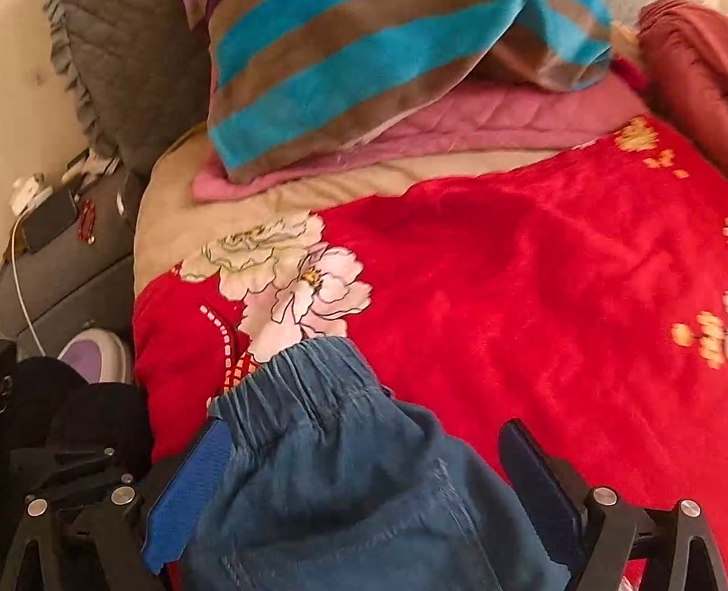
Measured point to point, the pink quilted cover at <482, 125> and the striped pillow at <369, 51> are 0.17 m apart.
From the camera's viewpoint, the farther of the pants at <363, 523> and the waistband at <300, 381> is the waistband.
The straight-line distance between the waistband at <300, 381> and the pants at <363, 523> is 0.06 m.
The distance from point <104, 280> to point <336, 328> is 0.51 m.
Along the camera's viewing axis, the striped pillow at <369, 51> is 0.26 m out.
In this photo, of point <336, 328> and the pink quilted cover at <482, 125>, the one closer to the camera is point <336, 328>.
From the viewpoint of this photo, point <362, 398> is 0.13 m away.
